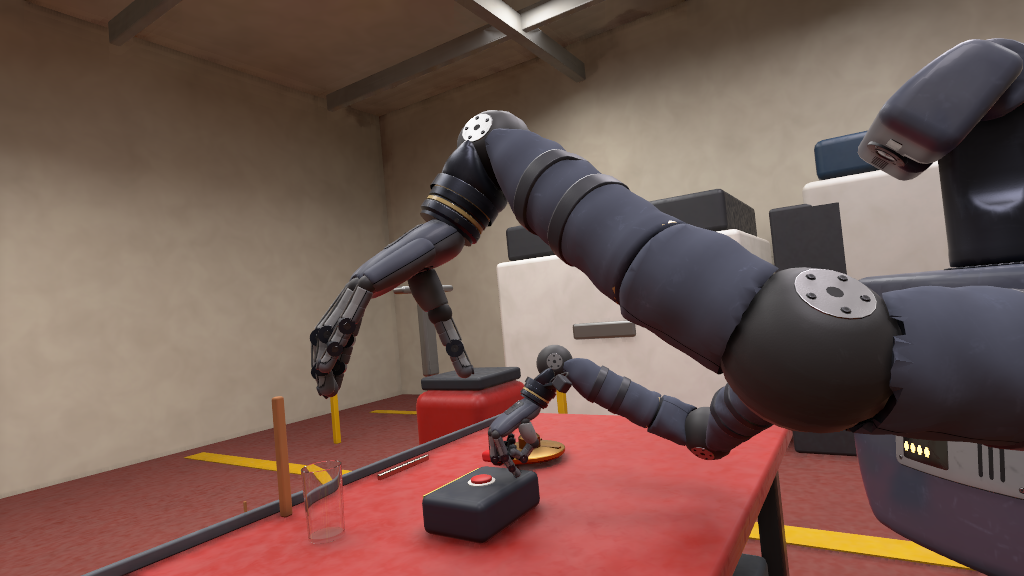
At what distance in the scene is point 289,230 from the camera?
7.42 meters

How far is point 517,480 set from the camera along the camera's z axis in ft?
3.35

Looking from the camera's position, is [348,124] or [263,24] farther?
[348,124]

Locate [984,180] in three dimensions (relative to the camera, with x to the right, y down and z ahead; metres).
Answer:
(0.442, -0.101, 0.510)

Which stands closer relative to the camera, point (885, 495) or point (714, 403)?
point (885, 495)

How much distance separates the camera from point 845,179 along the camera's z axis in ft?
12.37

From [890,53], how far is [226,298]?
25.030 ft

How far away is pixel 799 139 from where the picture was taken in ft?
18.77

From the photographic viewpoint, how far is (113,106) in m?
5.77

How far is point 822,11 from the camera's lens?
5.59 metres

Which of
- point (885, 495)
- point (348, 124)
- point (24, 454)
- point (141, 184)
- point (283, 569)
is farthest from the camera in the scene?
point (348, 124)

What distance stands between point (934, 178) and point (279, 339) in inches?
273.35

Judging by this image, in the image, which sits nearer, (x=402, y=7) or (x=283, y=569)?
(x=283, y=569)

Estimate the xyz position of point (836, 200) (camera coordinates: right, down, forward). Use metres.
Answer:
(2.259, -0.609, 3.795)

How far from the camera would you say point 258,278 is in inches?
274.27

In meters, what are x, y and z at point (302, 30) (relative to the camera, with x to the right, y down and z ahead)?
(-2.382, -2.928, 6.199)

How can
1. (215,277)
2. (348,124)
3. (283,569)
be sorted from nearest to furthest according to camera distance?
(283,569) < (215,277) < (348,124)

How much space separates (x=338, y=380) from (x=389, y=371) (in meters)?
8.51

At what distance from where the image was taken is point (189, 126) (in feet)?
21.06

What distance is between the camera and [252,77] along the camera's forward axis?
23.518 ft

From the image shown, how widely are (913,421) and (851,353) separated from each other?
0.06 m

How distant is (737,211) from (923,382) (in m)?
4.88

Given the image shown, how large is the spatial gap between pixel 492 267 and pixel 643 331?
11.827 ft
